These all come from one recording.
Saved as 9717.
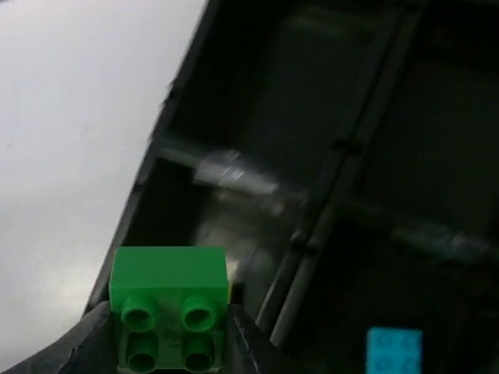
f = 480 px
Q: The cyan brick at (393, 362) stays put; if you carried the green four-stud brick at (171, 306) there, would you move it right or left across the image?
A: right
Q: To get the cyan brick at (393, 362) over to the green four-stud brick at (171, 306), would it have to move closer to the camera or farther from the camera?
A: closer
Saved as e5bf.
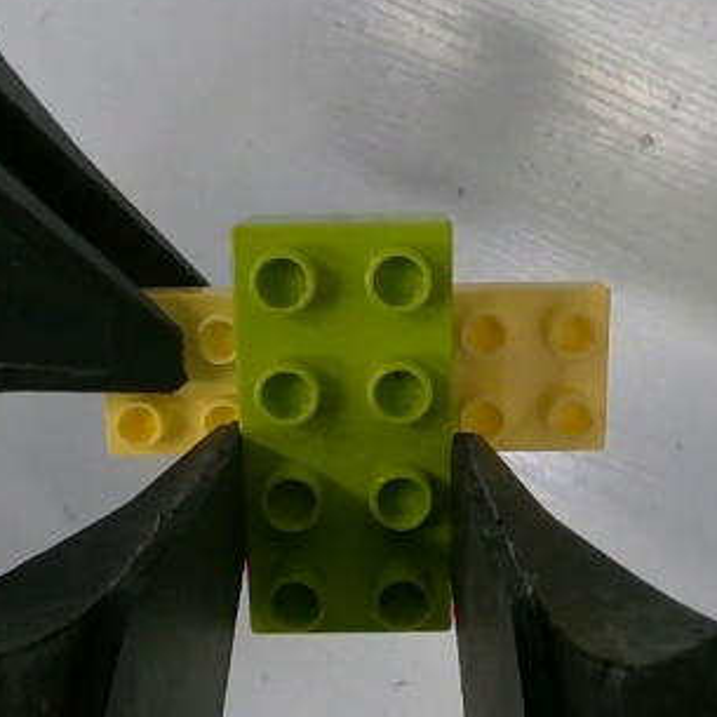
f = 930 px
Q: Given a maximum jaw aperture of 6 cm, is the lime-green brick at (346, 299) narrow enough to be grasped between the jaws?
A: yes
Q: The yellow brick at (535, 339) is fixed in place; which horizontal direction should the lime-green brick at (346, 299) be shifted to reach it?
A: right
